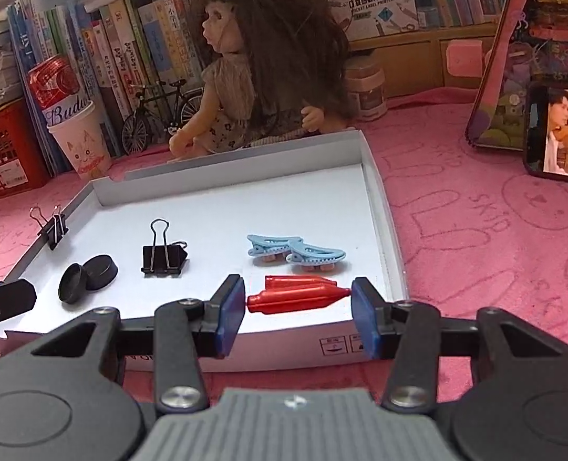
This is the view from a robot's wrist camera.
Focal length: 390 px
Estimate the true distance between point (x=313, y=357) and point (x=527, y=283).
The 3D distance between point (x=313, y=357) and point (x=527, y=283) comes to 13.5 cm.
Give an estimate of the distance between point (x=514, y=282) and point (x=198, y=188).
A straight line from point (x=514, y=282) to point (x=198, y=188) would be 30.5 cm long.
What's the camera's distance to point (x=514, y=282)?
Seen from the camera, point (x=514, y=282) lies at a depth of 20.7 cm.
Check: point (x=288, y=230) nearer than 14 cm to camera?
no
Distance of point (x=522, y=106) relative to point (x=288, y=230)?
Going straight from point (x=288, y=230) to point (x=522, y=106) covers 23.8 cm.
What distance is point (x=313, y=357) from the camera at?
The image puts point (x=313, y=357) at a depth of 19.2 cm.
